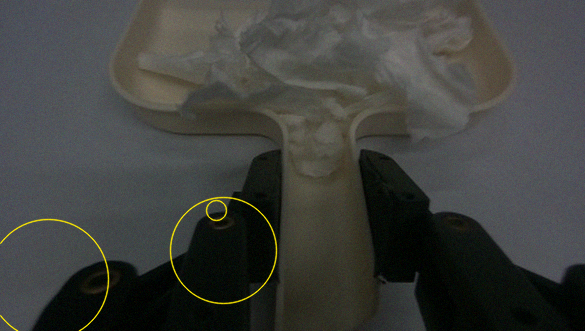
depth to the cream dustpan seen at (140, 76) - 5.1 inches
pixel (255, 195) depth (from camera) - 2.9 inches
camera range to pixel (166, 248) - 4.1 inches
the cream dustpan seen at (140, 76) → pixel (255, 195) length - 3.6 inches
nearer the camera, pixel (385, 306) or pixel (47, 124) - pixel (385, 306)
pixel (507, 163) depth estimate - 4.9 inches
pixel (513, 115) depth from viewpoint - 5.5 inches
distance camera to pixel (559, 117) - 5.5 inches
